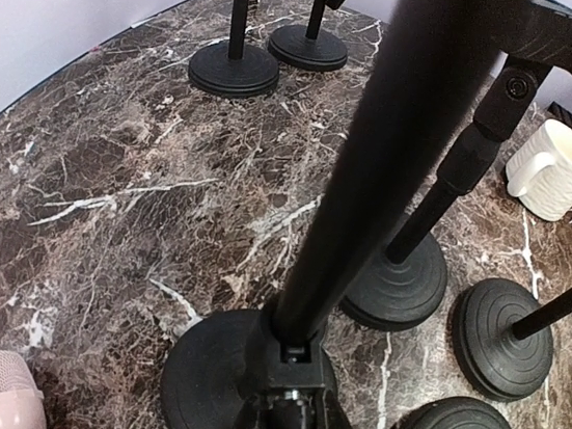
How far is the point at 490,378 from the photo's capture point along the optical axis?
0.722 ft

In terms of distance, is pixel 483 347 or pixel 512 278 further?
pixel 512 278

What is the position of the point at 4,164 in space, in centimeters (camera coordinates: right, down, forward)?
(-27.8, -5.0, 27.3)

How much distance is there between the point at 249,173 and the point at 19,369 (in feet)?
0.786

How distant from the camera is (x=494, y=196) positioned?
0.361 m

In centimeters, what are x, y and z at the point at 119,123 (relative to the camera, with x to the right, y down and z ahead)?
(-16.8, -9.3, 32.7)

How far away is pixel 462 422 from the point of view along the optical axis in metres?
0.196

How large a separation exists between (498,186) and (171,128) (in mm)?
372

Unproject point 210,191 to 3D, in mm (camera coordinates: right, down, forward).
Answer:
(-64, -19, 296)

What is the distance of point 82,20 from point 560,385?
699 millimetres

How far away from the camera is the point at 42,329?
0.662 ft

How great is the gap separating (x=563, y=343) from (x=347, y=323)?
0.772ft

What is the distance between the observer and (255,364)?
0.089 metres

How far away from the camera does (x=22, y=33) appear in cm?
30.8

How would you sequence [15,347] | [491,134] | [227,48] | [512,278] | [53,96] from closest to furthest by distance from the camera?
[491,134]
[15,347]
[512,278]
[53,96]
[227,48]

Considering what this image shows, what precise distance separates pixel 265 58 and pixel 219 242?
24.8 centimetres

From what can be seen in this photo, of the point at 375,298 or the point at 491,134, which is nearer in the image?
the point at 491,134

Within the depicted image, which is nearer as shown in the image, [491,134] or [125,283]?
[491,134]

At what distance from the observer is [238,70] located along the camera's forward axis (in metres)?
0.378

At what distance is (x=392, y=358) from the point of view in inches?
9.33

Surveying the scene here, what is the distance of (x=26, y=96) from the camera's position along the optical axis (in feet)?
1.092

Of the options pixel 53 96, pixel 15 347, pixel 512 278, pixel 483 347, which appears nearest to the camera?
pixel 15 347

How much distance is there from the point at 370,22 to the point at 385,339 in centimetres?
57.0
